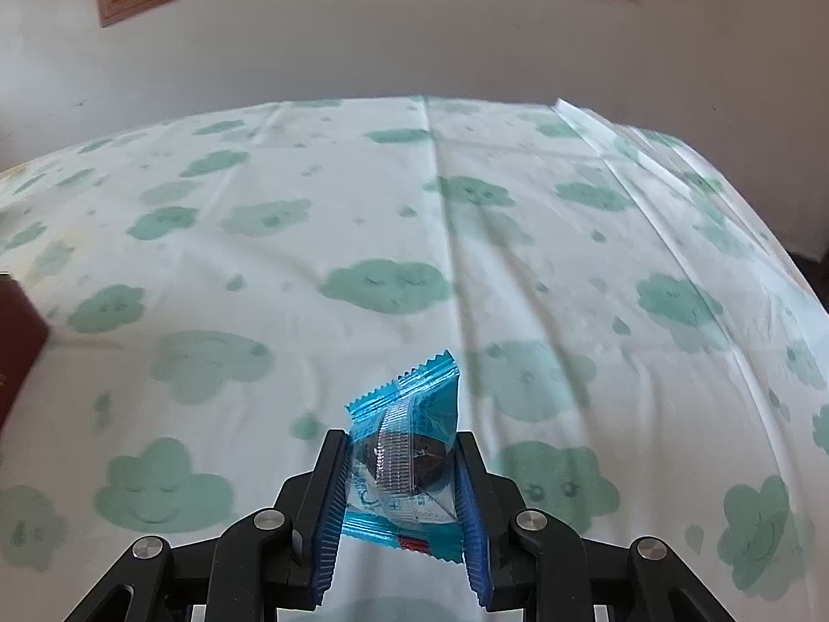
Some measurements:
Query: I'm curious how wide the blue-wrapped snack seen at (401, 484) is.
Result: ~0.027 meters
